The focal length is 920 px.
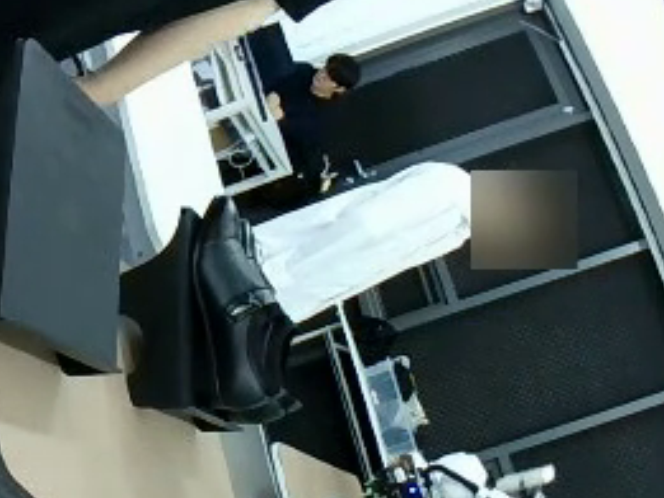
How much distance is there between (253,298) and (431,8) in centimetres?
366.8

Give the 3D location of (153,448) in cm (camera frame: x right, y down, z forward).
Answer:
(-20.4, 22.9, 103.1)

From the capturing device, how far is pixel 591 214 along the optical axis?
169.26 inches

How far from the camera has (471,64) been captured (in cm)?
458.7

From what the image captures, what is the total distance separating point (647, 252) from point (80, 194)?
3826 mm

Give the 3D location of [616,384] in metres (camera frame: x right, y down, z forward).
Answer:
(1.334, 0.610, 4.134)

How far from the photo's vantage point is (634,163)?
4.153 metres

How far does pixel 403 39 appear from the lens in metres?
4.725

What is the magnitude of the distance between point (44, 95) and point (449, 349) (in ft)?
12.477

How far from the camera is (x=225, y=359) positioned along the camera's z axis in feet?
3.407

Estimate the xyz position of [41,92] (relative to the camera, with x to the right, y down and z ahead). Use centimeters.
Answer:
(-24.1, -13.5, 74.3)

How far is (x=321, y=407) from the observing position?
4.438 meters

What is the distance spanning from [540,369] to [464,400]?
394 mm

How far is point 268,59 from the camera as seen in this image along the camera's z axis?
4.606 metres

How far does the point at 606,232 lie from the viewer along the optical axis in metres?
4.255

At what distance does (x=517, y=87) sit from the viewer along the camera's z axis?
4.493 m
